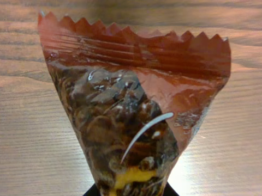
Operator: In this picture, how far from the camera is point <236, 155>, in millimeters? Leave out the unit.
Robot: 197
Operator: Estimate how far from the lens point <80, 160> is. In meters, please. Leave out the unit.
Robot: 0.191
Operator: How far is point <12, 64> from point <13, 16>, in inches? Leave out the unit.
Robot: 1.6
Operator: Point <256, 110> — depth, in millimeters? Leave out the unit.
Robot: 182
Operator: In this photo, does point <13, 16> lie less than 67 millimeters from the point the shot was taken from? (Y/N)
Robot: N
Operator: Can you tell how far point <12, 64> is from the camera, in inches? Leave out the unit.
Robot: 6.3
